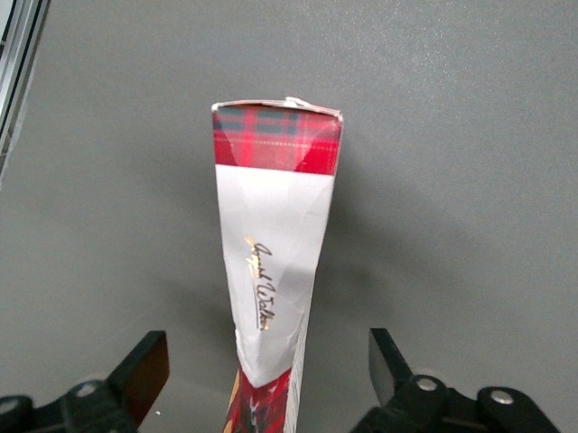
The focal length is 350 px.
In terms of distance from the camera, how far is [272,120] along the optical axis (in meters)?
0.109

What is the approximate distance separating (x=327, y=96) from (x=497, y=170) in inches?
4.15

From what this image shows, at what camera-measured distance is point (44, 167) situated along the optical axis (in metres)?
0.238

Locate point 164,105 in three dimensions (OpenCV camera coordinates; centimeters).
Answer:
(-7.8, -7.1, 21.5)

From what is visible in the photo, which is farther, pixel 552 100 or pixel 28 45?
pixel 28 45

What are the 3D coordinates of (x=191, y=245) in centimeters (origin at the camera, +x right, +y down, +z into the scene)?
(-6.8, 1.7, 23.9)

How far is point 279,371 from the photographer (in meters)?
0.131

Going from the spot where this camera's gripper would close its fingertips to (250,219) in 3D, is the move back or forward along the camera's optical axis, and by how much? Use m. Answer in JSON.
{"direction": "back", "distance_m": 0.048}

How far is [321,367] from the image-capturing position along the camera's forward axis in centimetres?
25.0

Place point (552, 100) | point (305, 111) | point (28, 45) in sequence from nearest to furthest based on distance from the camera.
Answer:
point (305, 111) < point (552, 100) < point (28, 45)

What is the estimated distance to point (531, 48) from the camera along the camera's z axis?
0.591 feet

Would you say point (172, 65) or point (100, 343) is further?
point (100, 343)

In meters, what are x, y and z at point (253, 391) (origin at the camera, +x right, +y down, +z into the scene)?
(-0.015, 0.065, 0.133)

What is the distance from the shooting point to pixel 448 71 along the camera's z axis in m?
0.188

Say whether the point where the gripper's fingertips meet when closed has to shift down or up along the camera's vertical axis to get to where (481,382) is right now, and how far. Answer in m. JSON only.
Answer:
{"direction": "down", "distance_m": 0.057}

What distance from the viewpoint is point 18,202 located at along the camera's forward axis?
24.9 cm

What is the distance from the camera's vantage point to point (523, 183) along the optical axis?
0.649 feet

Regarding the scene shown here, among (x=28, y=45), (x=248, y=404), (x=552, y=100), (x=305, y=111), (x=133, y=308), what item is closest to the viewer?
(x=305, y=111)

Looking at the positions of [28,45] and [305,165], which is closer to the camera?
[305,165]

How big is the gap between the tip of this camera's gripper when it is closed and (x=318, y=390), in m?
0.121

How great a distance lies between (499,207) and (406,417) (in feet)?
0.530

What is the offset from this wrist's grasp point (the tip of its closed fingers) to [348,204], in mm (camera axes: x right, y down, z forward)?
(47, -63, 52)

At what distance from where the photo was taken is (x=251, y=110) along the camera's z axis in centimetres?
10.9

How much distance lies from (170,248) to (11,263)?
0.132 metres

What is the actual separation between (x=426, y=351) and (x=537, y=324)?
7.0cm

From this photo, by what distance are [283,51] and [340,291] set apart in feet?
0.497

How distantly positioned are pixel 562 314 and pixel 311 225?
197 mm
